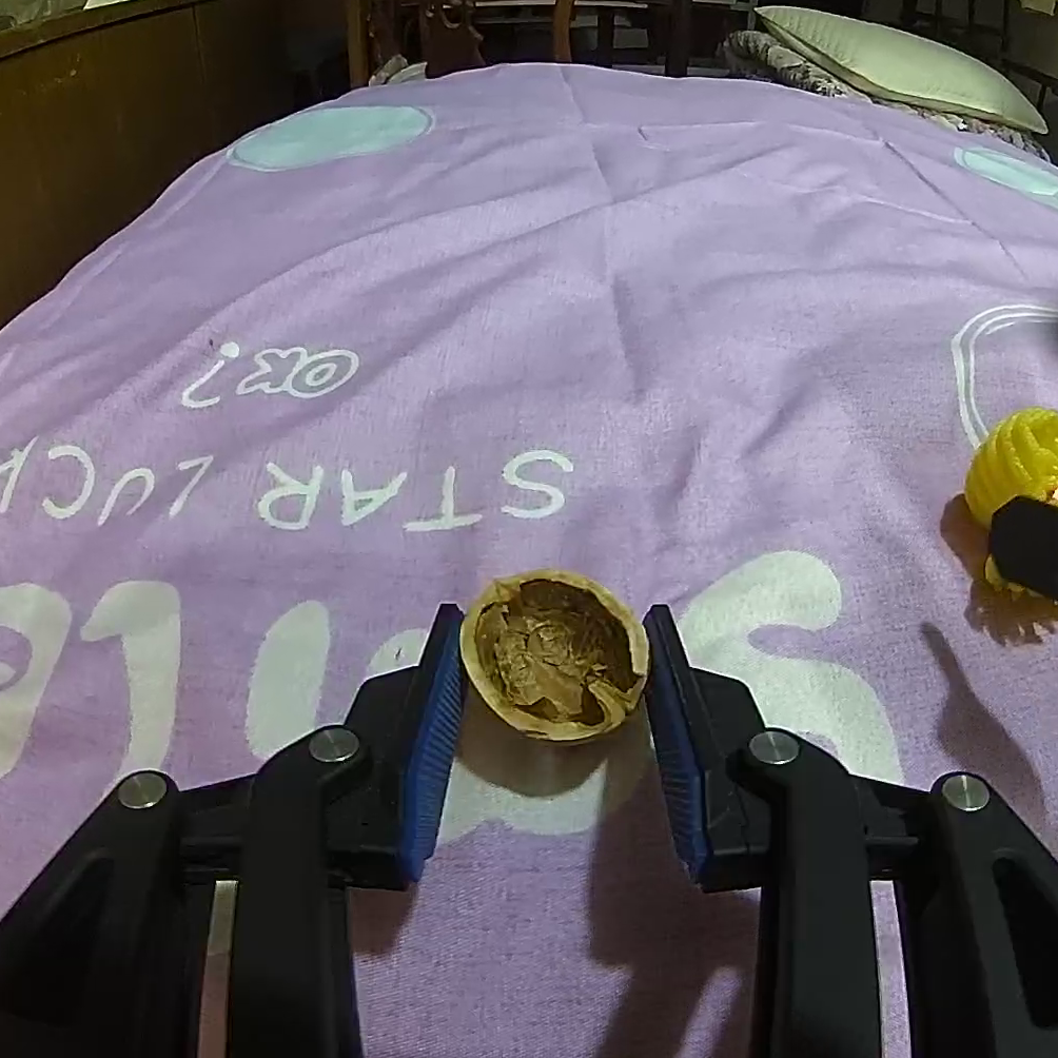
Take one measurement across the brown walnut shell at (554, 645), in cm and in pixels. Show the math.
Actual size ≈ 3.2 cm
Endpoints: (554, 570), (554, 742)
Size in the image = 742 - 570 = 172 px
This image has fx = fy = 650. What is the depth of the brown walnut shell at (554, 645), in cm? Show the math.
Depth = focal length · actual size / size in the image = 650 · 3.2 / 172 = 12.1 cm
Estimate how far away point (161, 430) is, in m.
0.176
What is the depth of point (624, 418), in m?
0.184
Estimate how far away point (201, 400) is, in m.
0.186
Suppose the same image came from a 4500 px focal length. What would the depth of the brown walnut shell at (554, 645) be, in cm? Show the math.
Depth = focal length · actual size / size in the image = 4500 · 3.2 / 172 = 83.7 cm
